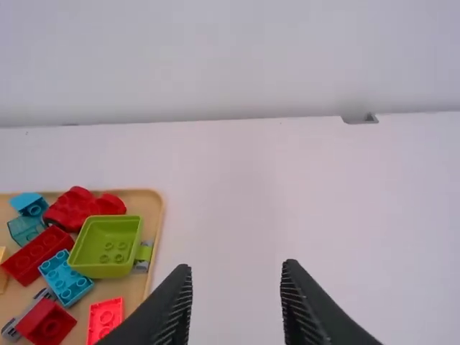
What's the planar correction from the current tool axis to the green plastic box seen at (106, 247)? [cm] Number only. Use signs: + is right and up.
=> (-15, -14)
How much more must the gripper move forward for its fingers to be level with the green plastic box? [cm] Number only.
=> 18
